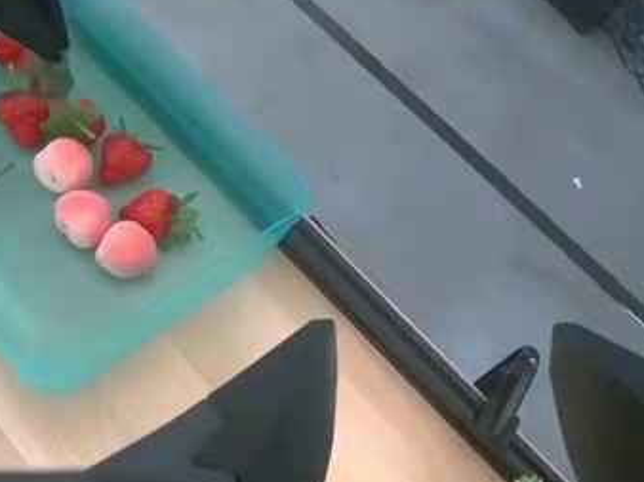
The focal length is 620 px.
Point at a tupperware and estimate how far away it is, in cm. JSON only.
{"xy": [61, 317], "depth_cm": 34.8}
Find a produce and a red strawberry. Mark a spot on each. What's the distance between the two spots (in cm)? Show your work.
Produce: at (128, 246), depth ≈ 35.6 cm
Red strawberry: at (124, 164), depth ≈ 39.2 cm
Gap in the image plane ≈ 5.5 cm
Depth gap = 39.2 − 35.6 = 3.6 cm
Total distance = √(gap in the image plane² + depth gap²) = √(5.5² + 3.6²) = 6.6 cm
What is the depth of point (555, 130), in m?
2.126
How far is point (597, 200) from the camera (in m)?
2.007
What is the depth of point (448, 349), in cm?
147.6
